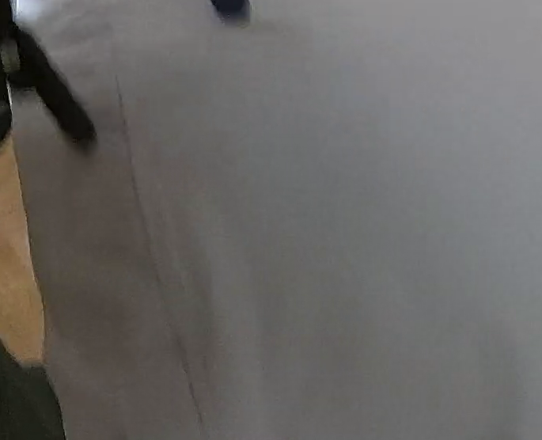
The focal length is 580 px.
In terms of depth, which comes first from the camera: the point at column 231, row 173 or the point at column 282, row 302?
point at column 282, row 302
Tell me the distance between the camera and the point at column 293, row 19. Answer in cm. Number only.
25.4
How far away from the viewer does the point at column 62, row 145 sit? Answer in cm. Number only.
22.0
